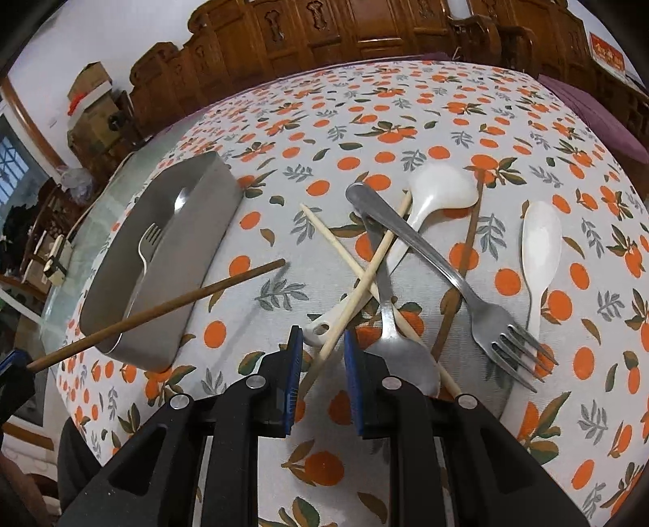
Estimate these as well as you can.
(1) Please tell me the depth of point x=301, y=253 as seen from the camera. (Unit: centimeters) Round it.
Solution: 18cm.
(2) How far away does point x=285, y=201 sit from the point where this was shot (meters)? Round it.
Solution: 0.22m, roughly.
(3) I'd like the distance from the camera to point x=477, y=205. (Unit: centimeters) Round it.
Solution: 16cm from the camera.
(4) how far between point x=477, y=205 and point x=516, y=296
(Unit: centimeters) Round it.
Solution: I'd say 8cm.
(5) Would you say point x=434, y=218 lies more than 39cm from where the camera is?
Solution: No.
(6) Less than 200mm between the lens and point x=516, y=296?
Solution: Yes.
